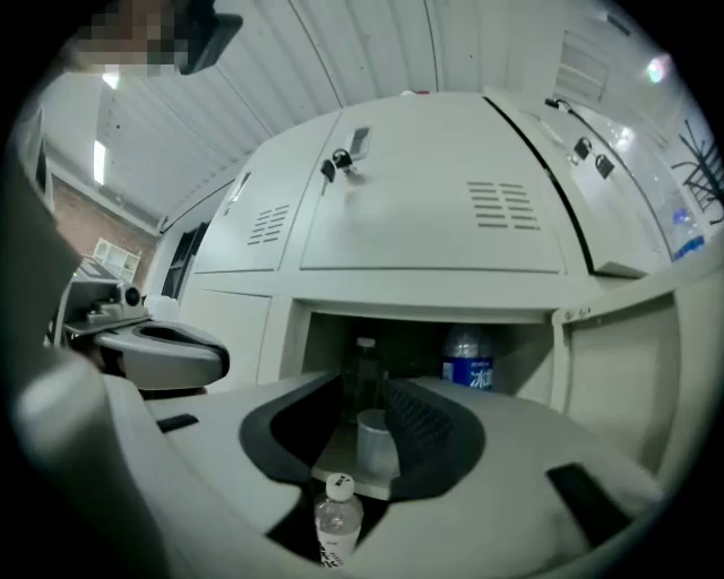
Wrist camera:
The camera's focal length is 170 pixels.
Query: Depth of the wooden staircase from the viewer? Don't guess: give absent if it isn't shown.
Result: absent
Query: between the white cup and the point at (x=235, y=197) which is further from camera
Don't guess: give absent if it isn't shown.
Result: The point at (x=235, y=197).
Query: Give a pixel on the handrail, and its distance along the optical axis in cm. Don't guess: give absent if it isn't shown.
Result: absent
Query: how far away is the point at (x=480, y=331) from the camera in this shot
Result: 18.3 cm.
